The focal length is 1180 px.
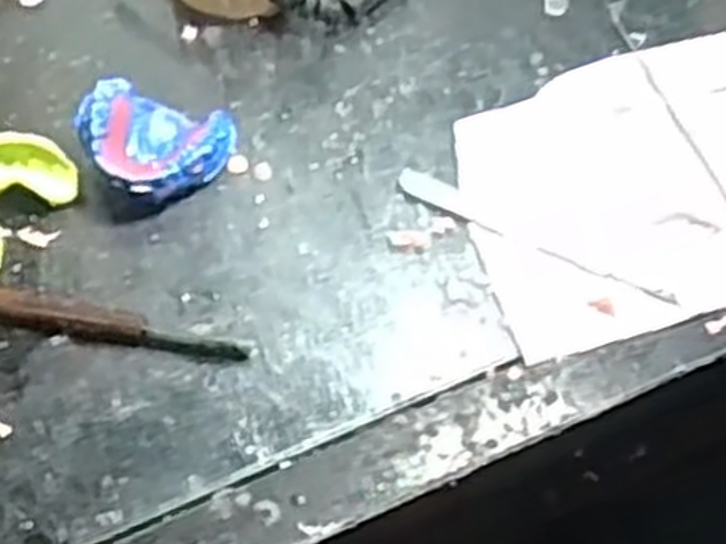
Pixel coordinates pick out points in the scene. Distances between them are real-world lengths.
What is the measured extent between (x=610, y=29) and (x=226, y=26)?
0.187m

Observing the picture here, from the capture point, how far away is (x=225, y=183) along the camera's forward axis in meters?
0.533

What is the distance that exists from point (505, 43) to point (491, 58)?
1.1 cm

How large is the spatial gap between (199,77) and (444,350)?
0.187 metres

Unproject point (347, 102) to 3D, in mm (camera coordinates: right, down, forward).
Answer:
(-7, -80, 555)

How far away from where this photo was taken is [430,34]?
577 millimetres

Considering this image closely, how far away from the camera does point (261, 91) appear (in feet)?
1.829

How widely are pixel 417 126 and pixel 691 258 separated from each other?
0.135 m

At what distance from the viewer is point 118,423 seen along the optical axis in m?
0.473

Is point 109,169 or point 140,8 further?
point 140,8

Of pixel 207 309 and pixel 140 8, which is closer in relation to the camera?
pixel 207 309

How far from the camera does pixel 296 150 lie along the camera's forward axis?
540 mm

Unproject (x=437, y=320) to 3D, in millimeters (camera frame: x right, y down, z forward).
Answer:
(30, 20, 493)

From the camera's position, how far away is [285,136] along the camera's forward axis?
54.5cm

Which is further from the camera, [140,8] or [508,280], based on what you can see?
[140,8]

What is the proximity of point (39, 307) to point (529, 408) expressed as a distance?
205mm

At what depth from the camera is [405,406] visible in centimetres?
47.9

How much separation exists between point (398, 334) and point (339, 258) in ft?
0.146

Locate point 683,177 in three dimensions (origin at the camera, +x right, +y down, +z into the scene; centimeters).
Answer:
(14.0, -4.2, 52.3)

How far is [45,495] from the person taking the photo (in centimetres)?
45.7

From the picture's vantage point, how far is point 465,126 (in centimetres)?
53.8
